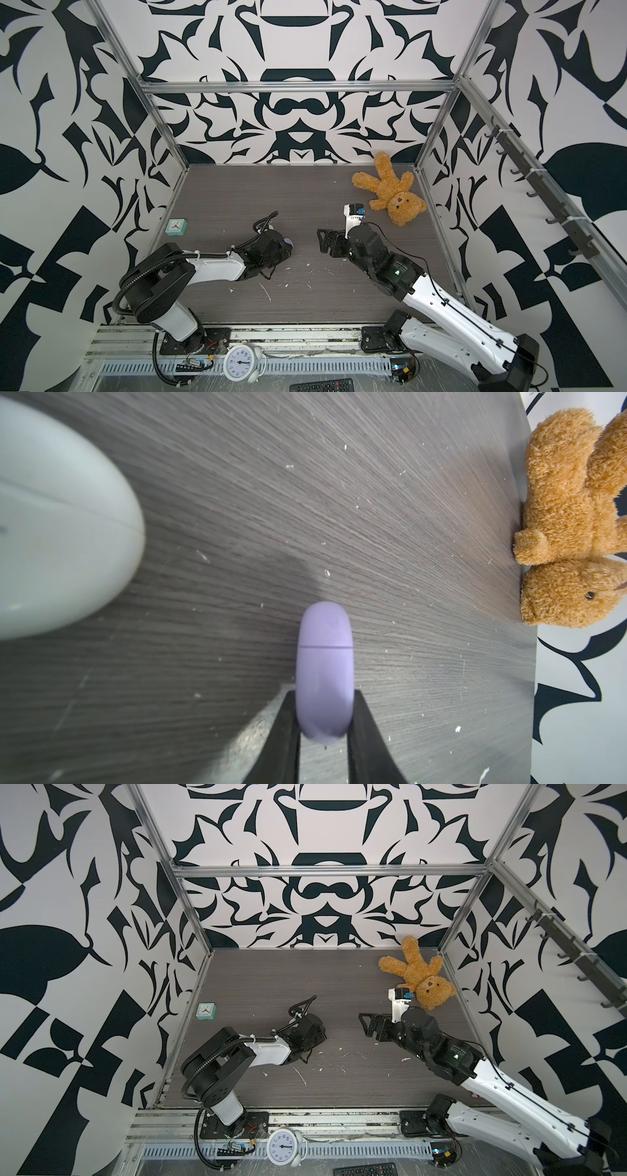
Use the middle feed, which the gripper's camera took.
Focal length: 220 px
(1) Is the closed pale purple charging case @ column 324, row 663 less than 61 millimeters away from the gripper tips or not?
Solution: yes
